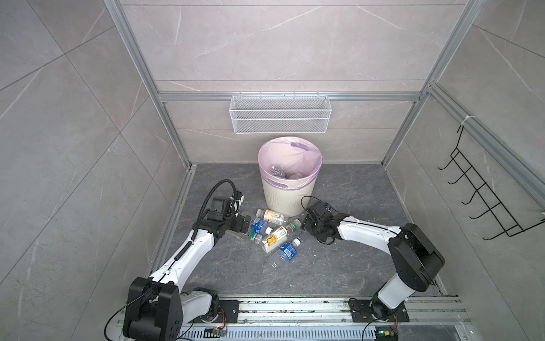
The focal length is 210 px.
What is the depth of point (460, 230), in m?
0.776
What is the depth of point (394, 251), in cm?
47.3
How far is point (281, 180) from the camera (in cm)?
77.3
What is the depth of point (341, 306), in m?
0.766
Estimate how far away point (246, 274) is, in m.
0.838
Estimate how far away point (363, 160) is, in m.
1.249
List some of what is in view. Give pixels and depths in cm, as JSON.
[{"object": "aluminium mounting rail", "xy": [439, 312], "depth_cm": 76.6}, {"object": "black wire hook rack", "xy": [458, 157], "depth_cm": 77.3}, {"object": "white wire mesh basket", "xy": [300, 116], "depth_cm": 89.8}]
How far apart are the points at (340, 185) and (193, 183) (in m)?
0.807
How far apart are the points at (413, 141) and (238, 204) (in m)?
0.916
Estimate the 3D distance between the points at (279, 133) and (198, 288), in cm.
78.1
